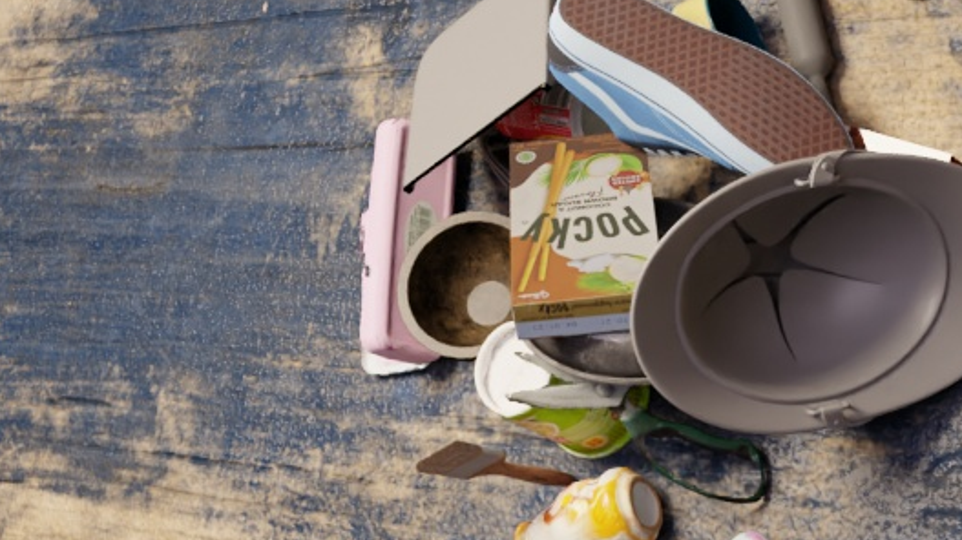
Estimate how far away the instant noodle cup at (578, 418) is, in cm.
123.7
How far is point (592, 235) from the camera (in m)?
1.168
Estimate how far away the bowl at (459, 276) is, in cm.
133.1
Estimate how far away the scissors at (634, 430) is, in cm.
117.0
